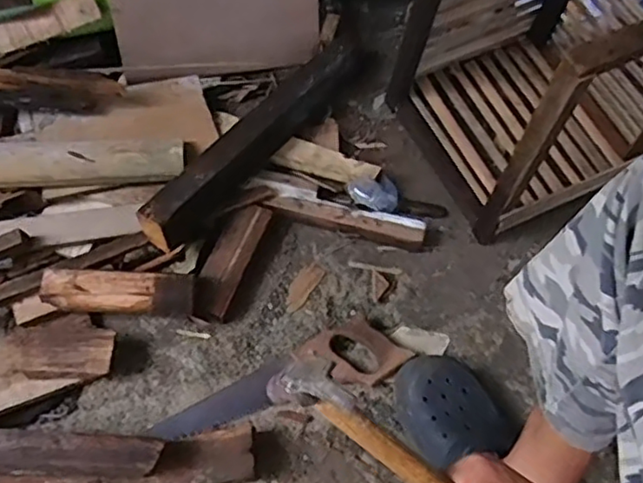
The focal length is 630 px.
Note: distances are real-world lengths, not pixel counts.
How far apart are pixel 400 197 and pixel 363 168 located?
75 mm

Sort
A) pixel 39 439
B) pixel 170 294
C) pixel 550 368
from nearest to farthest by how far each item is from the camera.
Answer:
pixel 550 368, pixel 39 439, pixel 170 294

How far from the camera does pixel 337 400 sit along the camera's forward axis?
40.1 cm

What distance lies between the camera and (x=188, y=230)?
0.912 metres

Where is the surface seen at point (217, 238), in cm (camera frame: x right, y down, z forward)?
(-15.1, -0.4, 91.8)

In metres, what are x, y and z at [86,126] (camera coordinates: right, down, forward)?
(-0.361, -0.177, 0.973)

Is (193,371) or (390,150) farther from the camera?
(390,150)

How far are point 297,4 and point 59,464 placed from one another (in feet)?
2.461

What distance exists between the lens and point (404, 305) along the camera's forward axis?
35.75 inches

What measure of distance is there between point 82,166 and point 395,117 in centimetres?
49.1

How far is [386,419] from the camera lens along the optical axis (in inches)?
33.83

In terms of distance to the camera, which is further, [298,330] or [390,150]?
[390,150]

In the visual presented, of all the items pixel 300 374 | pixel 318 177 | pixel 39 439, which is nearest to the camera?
pixel 300 374

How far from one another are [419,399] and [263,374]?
21.0cm

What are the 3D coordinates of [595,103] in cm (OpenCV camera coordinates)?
(43.6, -21.9, 100.6)

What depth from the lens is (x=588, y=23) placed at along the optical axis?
3.198ft

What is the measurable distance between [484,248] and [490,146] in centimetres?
16.7

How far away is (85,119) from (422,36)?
1.709 ft

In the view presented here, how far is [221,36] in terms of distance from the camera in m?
1.037

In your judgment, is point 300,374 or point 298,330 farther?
point 298,330

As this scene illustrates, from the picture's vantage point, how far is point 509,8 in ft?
3.452

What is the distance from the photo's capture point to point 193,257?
0.922 m

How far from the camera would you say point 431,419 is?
30.78 inches
